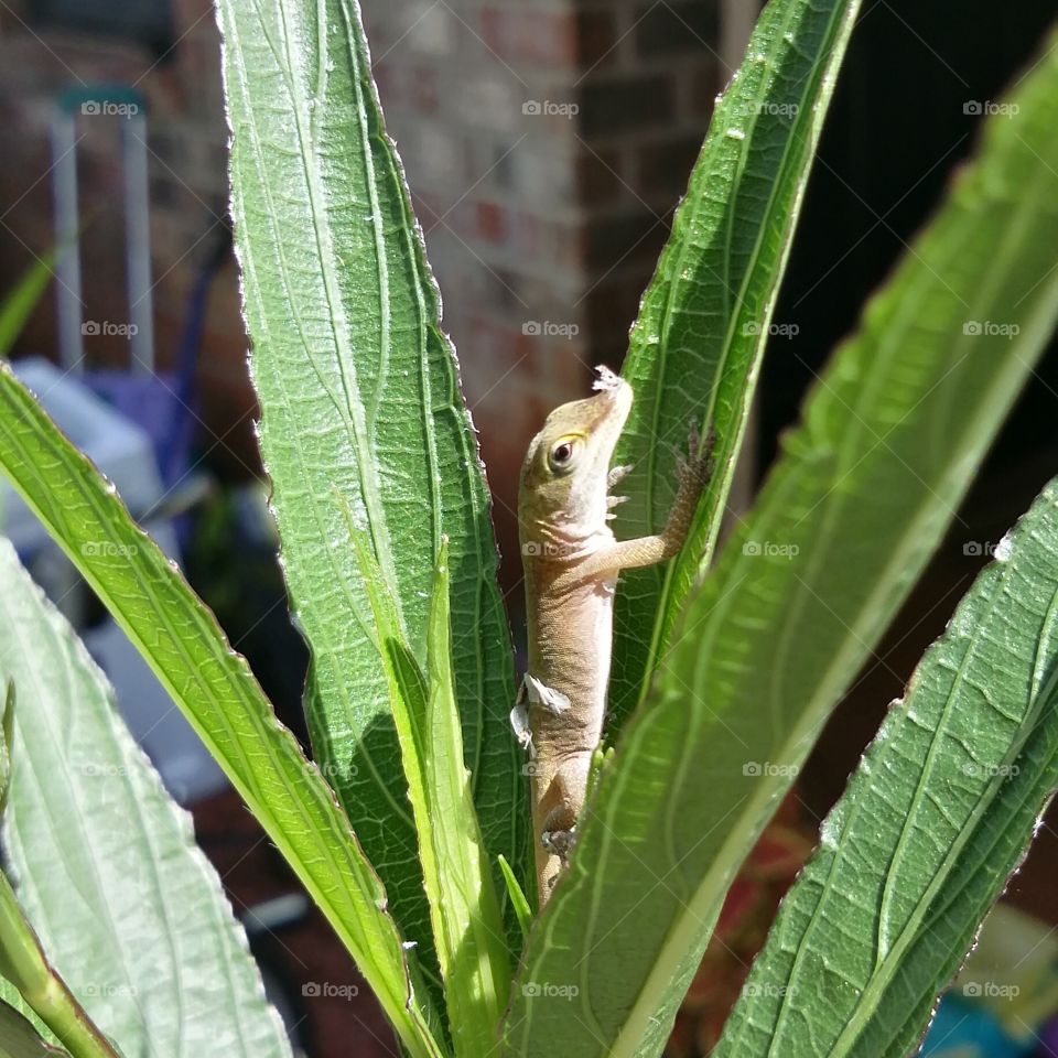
Prompt: Camera distance of the lizard at pixel (578, 596)?
a) 36 cm
b) 67 cm
c) 10 cm
d) 19 cm
Response: d

